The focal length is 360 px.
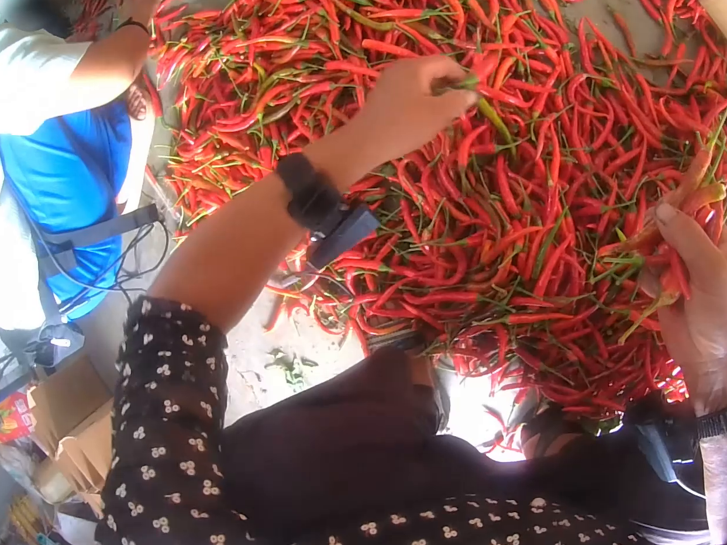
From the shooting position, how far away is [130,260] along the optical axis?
563 millimetres

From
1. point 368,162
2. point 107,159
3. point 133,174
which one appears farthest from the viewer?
point 133,174

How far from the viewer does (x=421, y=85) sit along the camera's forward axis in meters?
0.250

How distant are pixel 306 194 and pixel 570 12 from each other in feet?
1.317

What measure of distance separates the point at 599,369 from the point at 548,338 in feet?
0.289

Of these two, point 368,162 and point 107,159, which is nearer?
point 368,162

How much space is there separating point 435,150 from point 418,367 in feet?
0.889

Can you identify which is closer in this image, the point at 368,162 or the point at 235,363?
the point at 368,162

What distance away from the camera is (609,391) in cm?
36.0

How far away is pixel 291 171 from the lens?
252 mm

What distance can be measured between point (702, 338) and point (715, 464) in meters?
0.105

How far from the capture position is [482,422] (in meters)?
0.529

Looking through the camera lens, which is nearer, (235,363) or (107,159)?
(107,159)

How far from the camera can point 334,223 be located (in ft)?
0.945

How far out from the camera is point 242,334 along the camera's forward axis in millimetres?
608

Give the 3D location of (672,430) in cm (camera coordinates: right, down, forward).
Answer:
(18.8, 10.4, 14.6)

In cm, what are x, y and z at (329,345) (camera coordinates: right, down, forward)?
(-5.4, 11.5, 56.2)

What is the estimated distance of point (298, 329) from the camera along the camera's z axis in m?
0.565

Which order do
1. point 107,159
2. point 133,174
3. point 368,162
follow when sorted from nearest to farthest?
point 368,162 → point 107,159 → point 133,174

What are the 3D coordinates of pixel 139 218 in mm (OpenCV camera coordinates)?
(-368, -82, 498)

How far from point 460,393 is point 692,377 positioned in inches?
15.88

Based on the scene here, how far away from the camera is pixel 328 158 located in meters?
0.258

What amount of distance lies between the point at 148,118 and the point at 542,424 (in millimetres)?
844
